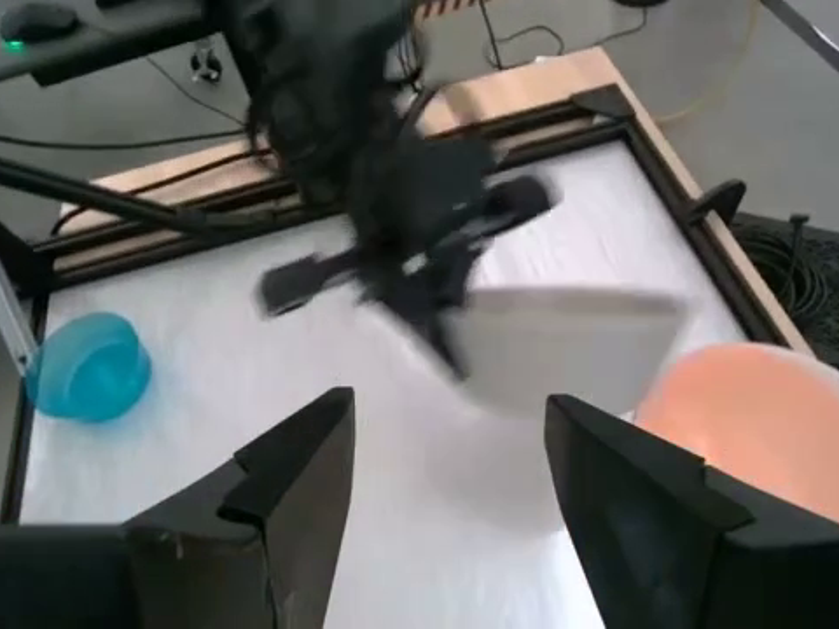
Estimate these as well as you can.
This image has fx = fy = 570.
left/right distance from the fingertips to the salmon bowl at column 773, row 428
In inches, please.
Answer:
right 10.9 in
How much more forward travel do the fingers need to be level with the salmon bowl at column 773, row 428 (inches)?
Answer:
10.9 in
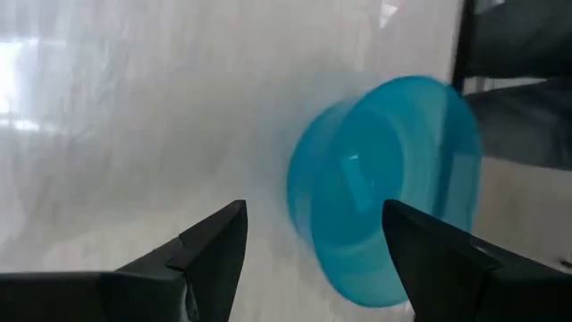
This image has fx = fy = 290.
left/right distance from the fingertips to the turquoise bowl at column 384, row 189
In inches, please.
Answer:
right 2.2 in
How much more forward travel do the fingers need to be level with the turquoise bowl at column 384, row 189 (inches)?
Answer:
3.5 in
